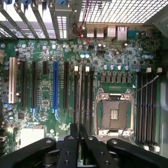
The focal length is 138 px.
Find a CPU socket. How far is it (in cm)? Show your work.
Pixel: (113, 112)
Edges: (113, 134), (114, 93)
Size in the image = √((114 − 113)² + (134 − 93)²) = 41 px
Physical size ≈ 8.0 cm
Distance from the camera = focal length × physical size / size in the image = 138 × 8.0 / 41 = 26.9 cm
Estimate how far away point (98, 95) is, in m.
0.268
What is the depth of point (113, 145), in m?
0.097
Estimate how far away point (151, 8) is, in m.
0.184
